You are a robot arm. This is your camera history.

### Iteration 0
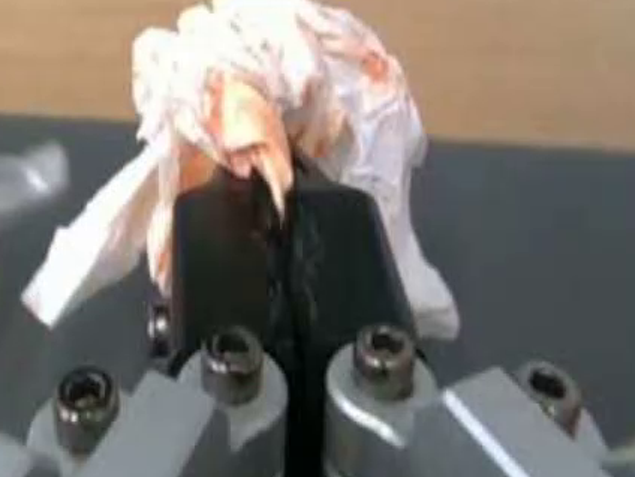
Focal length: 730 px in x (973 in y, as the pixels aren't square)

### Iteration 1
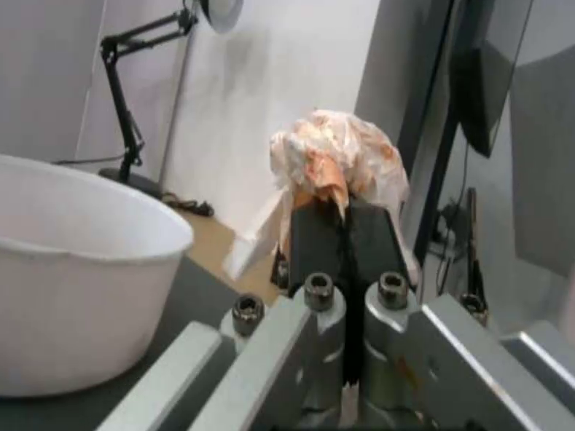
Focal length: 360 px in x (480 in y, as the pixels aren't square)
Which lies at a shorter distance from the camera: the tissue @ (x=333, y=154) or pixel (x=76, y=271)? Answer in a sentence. Checking the tissue @ (x=333, y=154) against pixel (x=76, y=271), the one with less depth is the tissue @ (x=333, y=154).
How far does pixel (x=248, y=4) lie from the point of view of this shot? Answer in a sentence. The estimated depth of pixel (x=248, y=4) from the camera is 0.934 meters.
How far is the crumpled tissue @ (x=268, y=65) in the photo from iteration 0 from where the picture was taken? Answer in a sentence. Along the camera's viewing axis, the crumpled tissue @ (x=268, y=65) in the photo from iteration 0 is 0.140 meters out.
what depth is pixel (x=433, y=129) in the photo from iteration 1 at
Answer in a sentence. The scene depth at pixel (x=433, y=129) in the photo from iteration 1 is 1.141 meters.
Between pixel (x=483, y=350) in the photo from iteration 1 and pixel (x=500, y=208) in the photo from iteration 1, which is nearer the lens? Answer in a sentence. Of pixel (x=500, y=208) in the photo from iteration 1 and pixel (x=483, y=350) in the photo from iteration 1, the lower depth value goes to pixel (x=483, y=350) in the photo from iteration 1.
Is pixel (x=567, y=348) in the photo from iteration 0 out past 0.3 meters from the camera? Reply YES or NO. NO
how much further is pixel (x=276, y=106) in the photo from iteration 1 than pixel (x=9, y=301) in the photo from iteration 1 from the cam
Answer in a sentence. Along the optical axis, pixel (x=276, y=106) in the photo from iteration 1 is offset behind pixel (x=9, y=301) in the photo from iteration 1 by 0.636 meters.
